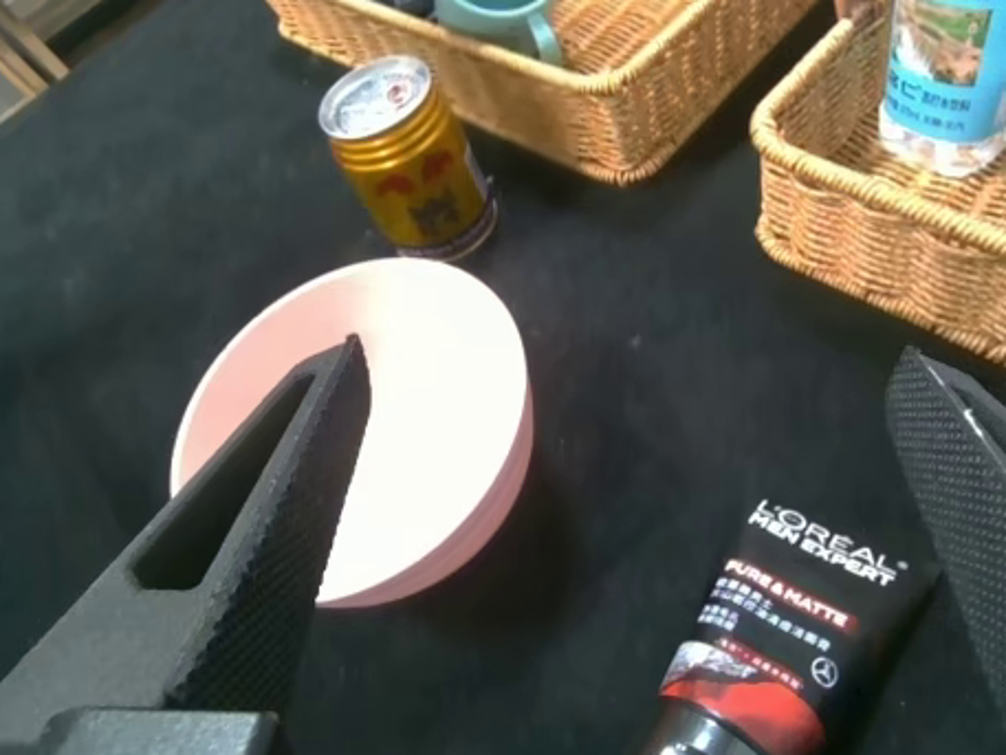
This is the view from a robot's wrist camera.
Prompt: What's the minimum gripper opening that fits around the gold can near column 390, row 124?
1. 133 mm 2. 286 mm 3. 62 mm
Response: 3. 62 mm

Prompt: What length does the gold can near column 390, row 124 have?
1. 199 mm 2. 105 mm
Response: 2. 105 mm

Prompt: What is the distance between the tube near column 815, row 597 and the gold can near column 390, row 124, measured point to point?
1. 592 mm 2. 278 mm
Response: 2. 278 mm

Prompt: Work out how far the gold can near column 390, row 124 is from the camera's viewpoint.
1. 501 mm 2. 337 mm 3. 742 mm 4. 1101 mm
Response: 2. 337 mm

